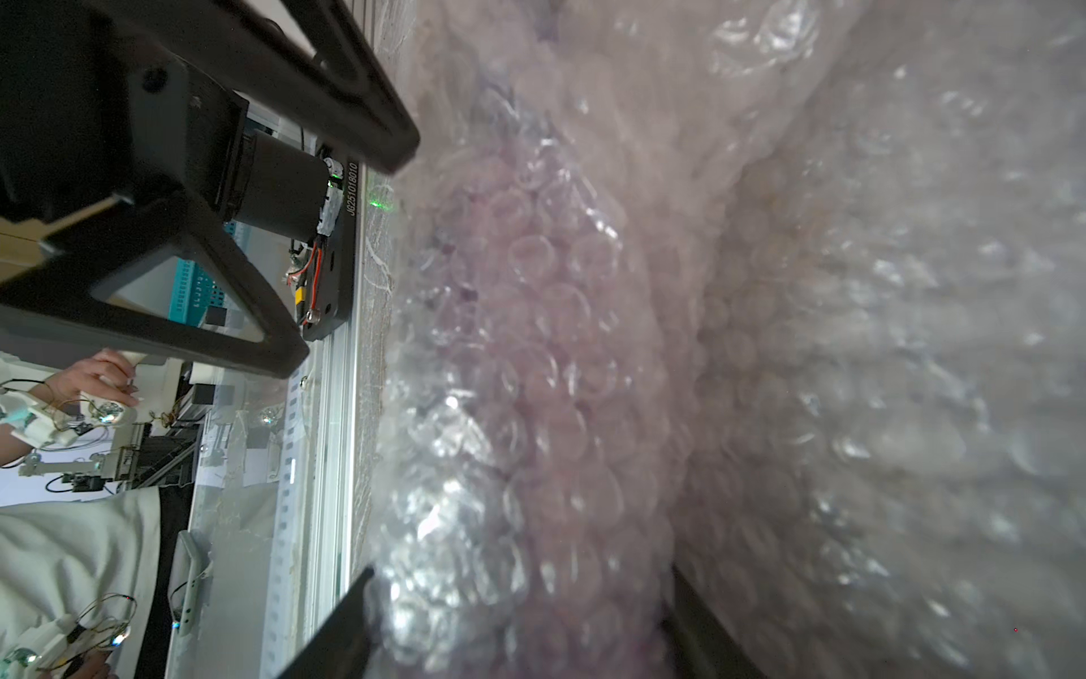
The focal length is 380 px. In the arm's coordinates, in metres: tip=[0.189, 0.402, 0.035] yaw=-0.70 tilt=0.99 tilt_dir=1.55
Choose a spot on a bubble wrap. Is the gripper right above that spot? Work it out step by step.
Bubble wrap: pixel (880, 515)
Going straight down, the gripper lands at: (576, 535)
Gap right in the image ≈ 0.068 m
Gap up in the image ≈ 0.014 m
Image right, in the arm's axes = (cos(yaw), sin(yaw)) = (cos(-0.70), sin(-0.70)) = (0.765, -0.644)
Image up, in the arm's axes = (-sin(yaw), cos(yaw)) = (0.644, 0.765)
Move = gap right · image right + gap up · image up = 0.068 · (0.765, -0.644) + 0.014 · (0.644, 0.765) = (0.061, -0.033) m
Target = tip + move = (0.189, 0.402) + (0.061, -0.033) = (0.250, 0.369) m
Distance to move = √(0.061² + (-0.033)²) = 0.069 m
Lined up (within 0.02 m)? 0.069 ≥ 0.02, so no
